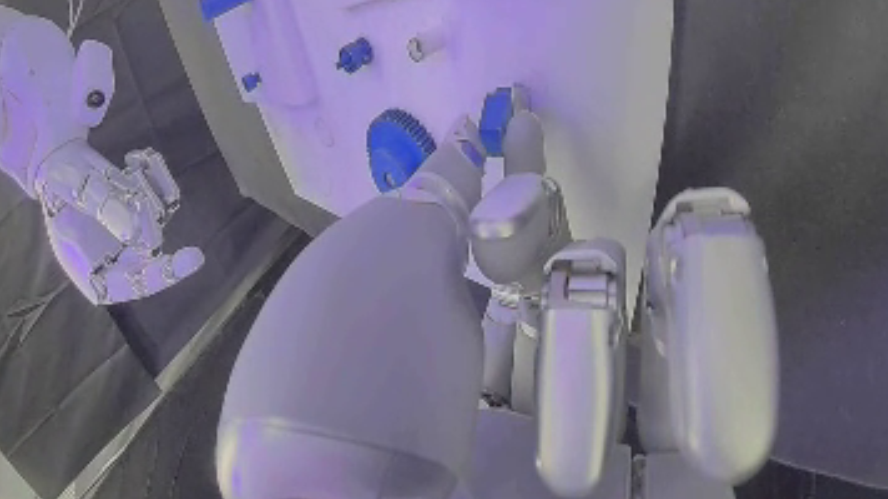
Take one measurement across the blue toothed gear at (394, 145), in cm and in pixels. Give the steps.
Physical span: about 3.9 cm
Edges: (372, 168), (418, 122)
Span in pixels = sqrt((418 - 372)^2 + (168 - 122)^2) = 65 px
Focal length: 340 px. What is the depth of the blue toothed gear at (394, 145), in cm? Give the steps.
Distance = focal length * physical span / span in pixels = 340 * 3.9 / 65 = 20.4 cm
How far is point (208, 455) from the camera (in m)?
0.668
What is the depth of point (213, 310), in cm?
104.3
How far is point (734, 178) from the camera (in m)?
0.105
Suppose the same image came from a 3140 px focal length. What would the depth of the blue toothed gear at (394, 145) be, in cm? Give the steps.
Distance = focal length * physical span / span in pixels = 3140 * 3.9 / 65 = 188.4 cm
